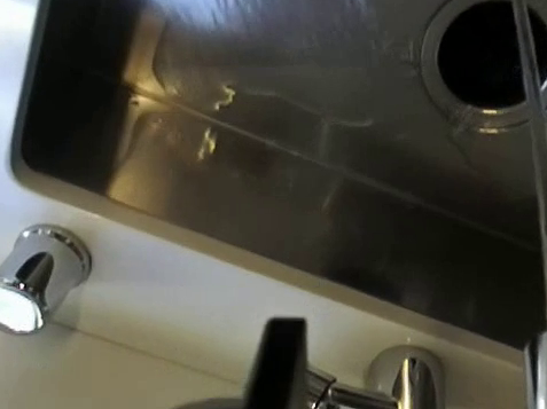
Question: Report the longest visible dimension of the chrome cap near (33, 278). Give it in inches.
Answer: around 2.9 inches

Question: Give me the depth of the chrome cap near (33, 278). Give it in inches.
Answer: around 19.3 inches

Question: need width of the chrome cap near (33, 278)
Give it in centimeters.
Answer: around 4.1 centimeters

